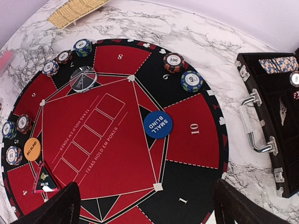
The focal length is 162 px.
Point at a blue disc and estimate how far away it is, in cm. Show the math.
Pixel: (158, 124)
Opposite edges: (143, 124), (172, 124)
Size in pixels = 172 - 143 = 29 px
True size: about 4.8 cm
Distance from the camera = focal length * true size / size in pixels = 162 * 4.8 / 29 = 26.8 cm
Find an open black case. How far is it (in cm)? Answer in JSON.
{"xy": [276, 117], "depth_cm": 22.2}
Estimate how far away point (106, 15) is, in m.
0.412
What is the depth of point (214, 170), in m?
0.232
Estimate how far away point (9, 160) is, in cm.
24.2
